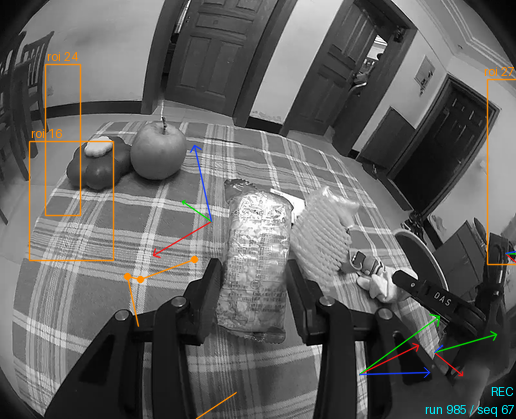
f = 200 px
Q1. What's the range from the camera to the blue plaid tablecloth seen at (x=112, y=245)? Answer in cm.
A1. 14

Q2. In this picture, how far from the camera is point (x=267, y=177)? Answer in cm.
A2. 29

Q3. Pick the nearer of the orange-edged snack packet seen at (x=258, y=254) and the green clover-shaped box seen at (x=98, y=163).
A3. orange-edged snack packet

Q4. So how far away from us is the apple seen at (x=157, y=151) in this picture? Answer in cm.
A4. 18

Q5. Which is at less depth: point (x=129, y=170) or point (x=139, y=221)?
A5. point (x=139, y=221)

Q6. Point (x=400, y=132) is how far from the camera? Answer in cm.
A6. 197

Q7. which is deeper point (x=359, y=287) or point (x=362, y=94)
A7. point (x=362, y=94)

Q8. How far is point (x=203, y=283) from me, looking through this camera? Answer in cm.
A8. 9

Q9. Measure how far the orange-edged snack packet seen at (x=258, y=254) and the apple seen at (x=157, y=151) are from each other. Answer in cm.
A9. 15

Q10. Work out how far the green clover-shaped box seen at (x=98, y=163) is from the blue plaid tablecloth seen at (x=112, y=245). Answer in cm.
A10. 10

